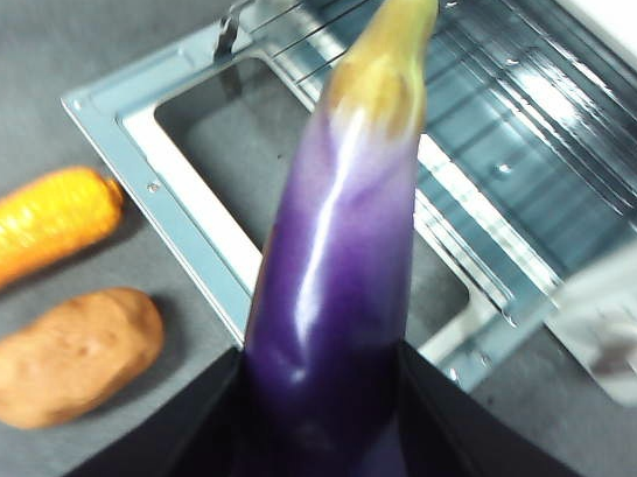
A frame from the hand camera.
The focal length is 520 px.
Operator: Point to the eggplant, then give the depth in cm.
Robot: (335, 296), 11.0 cm
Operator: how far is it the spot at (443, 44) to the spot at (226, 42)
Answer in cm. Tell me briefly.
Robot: 14.9 cm
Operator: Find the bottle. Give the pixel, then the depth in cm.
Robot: The camera can't see the bottle from here.
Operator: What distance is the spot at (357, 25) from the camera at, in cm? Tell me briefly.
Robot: That's 36.4 cm.
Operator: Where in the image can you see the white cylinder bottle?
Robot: There isn't a white cylinder bottle in this view.
